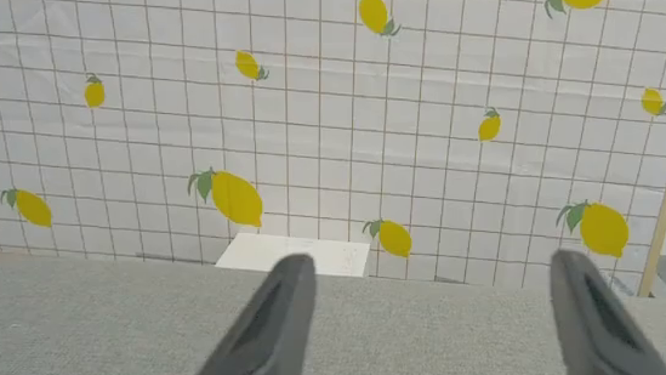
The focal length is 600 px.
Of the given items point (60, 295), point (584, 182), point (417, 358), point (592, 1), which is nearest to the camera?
point (417, 358)

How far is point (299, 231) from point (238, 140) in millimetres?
177

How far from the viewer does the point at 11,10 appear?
3.073 ft

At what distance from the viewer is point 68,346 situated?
37.6 cm

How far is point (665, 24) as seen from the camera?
0.803m

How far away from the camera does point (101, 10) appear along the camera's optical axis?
0.916 meters

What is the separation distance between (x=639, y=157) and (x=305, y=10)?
544 millimetres

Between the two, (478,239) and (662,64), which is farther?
(478,239)

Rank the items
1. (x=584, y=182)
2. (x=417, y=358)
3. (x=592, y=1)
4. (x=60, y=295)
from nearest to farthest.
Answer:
(x=417, y=358)
(x=60, y=295)
(x=592, y=1)
(x=584, y=182)

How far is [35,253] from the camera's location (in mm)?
1103

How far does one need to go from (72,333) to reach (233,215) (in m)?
0.621

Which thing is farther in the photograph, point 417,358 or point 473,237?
point 473,237

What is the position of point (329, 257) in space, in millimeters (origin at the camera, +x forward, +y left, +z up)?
(945, 6, -110)

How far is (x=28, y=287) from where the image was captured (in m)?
0.456

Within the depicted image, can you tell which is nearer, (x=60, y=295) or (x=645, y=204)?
(x=60, y=295)

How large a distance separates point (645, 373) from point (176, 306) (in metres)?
0.371

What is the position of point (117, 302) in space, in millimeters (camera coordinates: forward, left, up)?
(427, 149, -80)

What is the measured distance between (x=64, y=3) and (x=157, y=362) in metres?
0.726

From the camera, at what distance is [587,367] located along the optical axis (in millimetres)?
101

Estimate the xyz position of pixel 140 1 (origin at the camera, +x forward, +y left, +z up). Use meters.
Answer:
(0.904, 0.272, 0.263)

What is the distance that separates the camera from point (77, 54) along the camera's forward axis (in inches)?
37.33

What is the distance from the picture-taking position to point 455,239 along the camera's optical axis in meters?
0.967

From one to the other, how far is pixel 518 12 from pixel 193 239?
24.93 inches
